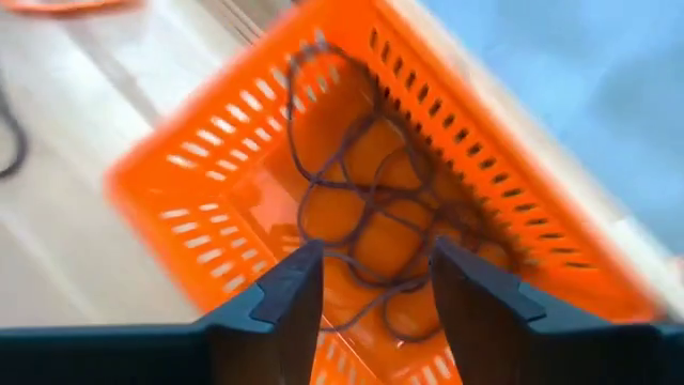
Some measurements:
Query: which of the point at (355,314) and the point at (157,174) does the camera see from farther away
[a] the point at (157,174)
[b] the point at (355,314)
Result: b
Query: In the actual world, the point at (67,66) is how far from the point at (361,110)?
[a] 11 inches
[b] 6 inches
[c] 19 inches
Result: b
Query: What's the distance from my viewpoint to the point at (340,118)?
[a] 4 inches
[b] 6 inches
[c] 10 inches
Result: b
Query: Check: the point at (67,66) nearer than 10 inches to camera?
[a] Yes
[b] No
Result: a
